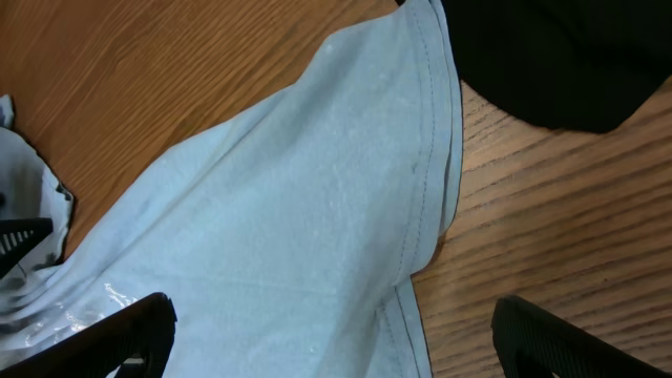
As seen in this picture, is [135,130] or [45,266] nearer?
[135,130]

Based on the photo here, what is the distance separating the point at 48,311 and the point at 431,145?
0.393 metres

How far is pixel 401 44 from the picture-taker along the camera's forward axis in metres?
0.176

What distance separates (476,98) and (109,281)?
1.036 ft

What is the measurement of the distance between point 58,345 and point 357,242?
14.3 centimetres

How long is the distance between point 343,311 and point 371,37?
15.3 centimetres

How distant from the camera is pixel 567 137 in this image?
0.478 feet

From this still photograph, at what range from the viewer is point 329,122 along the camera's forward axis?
0.196 m

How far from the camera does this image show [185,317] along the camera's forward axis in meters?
0.251

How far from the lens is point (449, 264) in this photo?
0.554 ft

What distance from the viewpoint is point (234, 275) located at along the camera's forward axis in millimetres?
229

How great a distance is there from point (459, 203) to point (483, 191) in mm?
12

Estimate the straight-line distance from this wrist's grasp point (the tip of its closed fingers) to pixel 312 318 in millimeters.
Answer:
118

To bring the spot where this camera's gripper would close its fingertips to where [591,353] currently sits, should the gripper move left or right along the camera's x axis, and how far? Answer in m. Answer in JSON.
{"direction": "right", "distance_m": 0.047}

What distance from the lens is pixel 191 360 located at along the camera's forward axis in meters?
0.249

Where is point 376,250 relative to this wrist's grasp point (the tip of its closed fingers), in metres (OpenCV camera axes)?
(0.024, -0.001, 0.091)

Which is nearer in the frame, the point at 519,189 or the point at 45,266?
the point at 519,189

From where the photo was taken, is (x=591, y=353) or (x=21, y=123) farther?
(x=21, y=123)

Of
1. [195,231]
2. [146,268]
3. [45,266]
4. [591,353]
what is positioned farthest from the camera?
[45,266]

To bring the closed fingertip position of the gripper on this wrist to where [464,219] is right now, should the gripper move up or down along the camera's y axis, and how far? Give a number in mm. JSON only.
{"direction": "up", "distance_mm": 19}

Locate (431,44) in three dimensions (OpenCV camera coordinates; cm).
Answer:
(4.9, -7.1, 16.8)

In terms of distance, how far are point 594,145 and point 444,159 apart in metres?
0.061

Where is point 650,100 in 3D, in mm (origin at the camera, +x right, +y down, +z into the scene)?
(126, -35, 134)

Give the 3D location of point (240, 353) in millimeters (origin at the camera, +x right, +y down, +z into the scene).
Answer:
(-62, 112, 229)

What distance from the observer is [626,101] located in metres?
0.133

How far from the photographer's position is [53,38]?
320 mm

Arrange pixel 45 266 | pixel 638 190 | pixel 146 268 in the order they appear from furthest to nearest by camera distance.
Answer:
1. pixel 45 266
2. pixel 146 268
3. pixel 638 190
